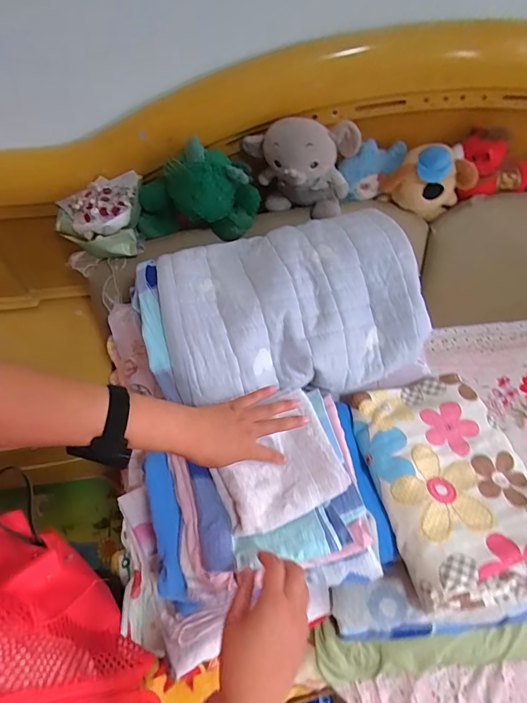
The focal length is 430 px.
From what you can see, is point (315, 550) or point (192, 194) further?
point (192, 194)

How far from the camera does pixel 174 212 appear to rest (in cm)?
90.3

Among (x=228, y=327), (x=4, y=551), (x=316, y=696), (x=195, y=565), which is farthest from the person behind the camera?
(x=316, y=696)

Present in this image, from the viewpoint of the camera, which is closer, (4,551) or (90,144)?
(4,551)

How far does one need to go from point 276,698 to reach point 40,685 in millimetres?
191

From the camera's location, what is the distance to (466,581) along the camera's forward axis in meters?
0.538

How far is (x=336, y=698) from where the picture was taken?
2.414 ft

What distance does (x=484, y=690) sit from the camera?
78.0 cm

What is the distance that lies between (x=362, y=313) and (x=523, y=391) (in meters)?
0.662

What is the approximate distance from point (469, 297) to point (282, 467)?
782 millimetres

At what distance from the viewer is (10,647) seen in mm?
315

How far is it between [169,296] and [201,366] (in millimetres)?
137

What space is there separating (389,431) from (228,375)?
26.7 centimetres

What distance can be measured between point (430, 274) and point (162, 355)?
0.738m

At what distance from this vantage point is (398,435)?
2.201ft

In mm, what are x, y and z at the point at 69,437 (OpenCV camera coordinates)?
(-193, 86, 430)

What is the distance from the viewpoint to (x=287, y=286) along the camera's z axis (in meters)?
0.680

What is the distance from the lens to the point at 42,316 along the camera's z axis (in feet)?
3.915

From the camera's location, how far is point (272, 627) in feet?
1.322

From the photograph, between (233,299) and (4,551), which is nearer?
(4,551)

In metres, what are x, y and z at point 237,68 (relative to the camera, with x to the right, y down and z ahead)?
(-0.045, -0.484, 0.741)

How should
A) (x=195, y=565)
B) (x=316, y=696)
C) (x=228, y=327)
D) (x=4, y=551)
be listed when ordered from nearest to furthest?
(x=4, y=551)
(x=195, y=565)
(x=228, y=327)
(x=316, y=696)

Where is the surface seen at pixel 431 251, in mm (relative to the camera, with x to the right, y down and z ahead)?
(400, -238, 1030)
